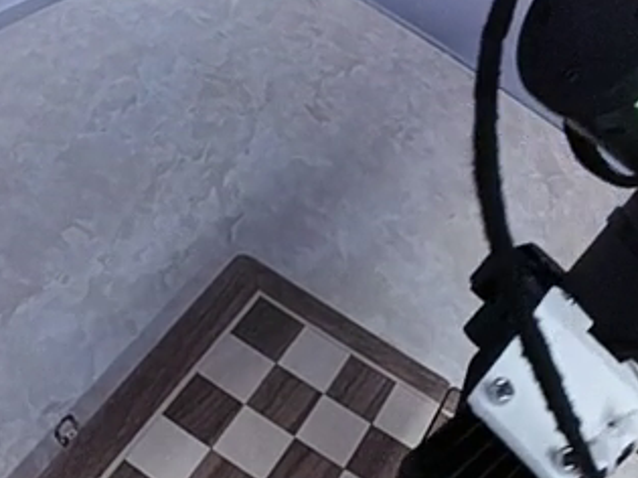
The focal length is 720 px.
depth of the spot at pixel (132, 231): 0.434 m
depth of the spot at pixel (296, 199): 0.489 m
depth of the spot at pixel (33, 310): 0.381 m
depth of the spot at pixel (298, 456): 0.345 m
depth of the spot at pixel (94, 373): 0.369 m
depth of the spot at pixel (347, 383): 0.379 m
